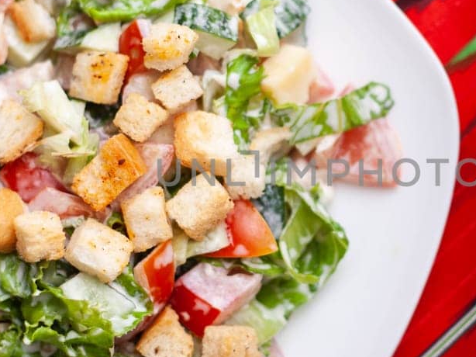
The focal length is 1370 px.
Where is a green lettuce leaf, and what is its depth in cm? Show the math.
Position in the image: (292, 257)
Edges: (263, 345), (313, 188)
Span in the image = √((313 - 263)² + (345 - 188)²) = 165 px
Actual span ≈ 5.2 cm
Distance from the camera = focal length × actual span / span in the image = 1370 × 5.2 / 165 = 43.2 cm
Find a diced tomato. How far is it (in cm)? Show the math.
Position in the image: (212, 296)
Edges: (174, 309), (261, 277)
Span in the image = √((261 - 174)² + (309 - 277)²) = 93 px
Actual span ≈ 2.9 cm
Distance from the camera = focal length × actual span / span in the image = 1370 × 2.9 / 93 = 42.7 cm
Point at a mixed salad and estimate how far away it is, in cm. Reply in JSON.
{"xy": [92, 191], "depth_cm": 42.2}
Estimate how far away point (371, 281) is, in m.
0.45
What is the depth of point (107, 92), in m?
0.43
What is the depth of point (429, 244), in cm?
44.3
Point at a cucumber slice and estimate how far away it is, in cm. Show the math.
Position in the image: (103, 300)
Edges: (66, 279), (137, 321)
Span in the image = √((137 - 66)² + (321 - 279)²) = 82 px
Actual span ≈ 2.5 cm
Distance from the camera = focal length × actual span / span in the image = 1370 × 2.5 / 82 = 41.8 cm
